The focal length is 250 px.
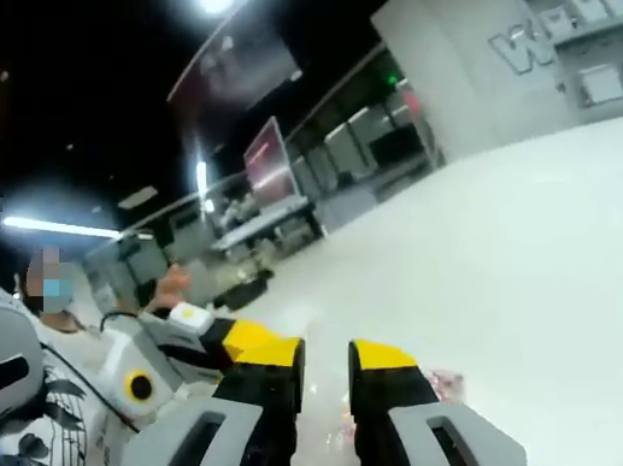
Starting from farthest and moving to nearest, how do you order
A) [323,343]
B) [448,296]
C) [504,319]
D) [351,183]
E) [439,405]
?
[351,183], [323,343], [448,296], [504,319], [439,405]

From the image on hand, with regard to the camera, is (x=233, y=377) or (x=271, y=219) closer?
(x=233, y=377)

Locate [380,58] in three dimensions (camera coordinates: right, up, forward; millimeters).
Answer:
(1001, 2578, 3030)

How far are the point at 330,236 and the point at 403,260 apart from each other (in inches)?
15.88

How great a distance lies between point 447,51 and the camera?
2.027m

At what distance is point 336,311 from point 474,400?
0.220m

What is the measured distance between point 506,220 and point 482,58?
9.591 feet

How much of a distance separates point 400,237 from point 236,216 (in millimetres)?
4211

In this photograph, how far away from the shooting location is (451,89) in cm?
224.2

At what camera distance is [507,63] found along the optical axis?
1.664 metres

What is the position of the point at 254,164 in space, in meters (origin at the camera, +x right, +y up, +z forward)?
(-0.202, 0.242, 0.869)

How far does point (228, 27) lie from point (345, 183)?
7.428 feet

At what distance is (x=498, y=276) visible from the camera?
0.675 feet

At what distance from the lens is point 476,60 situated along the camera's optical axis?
1903 millimetres

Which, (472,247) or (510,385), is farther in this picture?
(472,247)

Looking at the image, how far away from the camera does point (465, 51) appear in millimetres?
1925

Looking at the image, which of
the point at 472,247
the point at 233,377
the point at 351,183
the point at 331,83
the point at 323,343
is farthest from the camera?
the point at 331,83

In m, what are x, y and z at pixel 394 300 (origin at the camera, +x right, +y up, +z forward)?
(0.095, -0.079, 0.277)

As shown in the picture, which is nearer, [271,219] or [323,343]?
[323,343]

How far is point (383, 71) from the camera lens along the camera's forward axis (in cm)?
312.9

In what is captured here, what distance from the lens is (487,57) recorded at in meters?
1.793

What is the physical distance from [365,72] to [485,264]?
404.1cm

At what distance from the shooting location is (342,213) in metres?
2.733
